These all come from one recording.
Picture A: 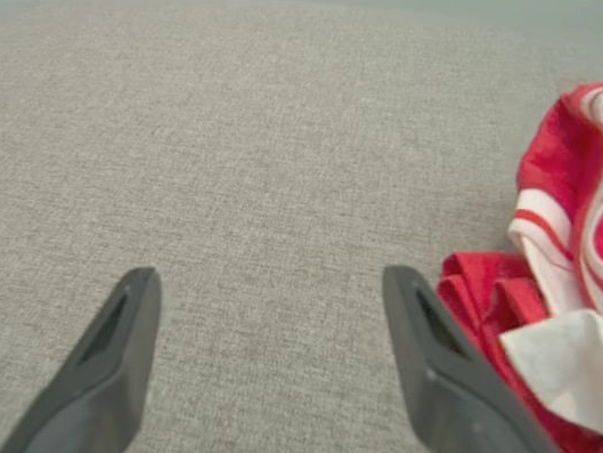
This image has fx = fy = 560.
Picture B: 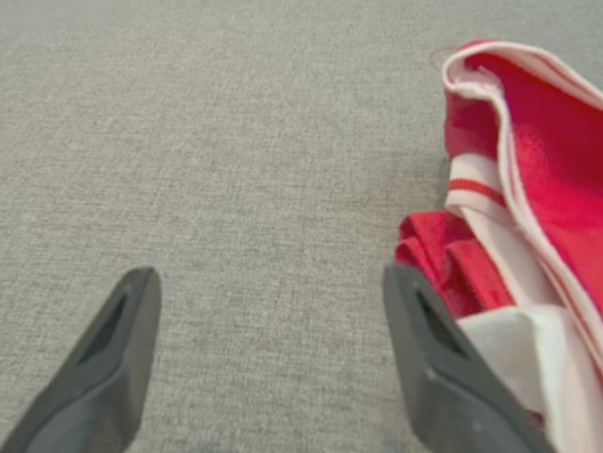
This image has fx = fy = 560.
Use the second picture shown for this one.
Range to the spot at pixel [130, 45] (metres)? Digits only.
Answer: 0.303
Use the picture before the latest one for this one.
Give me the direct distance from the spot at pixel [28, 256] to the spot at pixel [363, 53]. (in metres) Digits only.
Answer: 0.220
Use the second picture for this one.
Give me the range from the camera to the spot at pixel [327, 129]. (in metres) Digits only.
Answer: 0.226
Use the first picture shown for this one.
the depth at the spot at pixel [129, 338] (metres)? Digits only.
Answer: 0.084
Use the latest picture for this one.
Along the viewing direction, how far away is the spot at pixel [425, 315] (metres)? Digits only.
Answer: 0.091
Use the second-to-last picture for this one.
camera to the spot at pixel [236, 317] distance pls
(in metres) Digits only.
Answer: 0.179
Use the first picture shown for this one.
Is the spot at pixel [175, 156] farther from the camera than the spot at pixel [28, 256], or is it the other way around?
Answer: spot at pixel [175, 156]
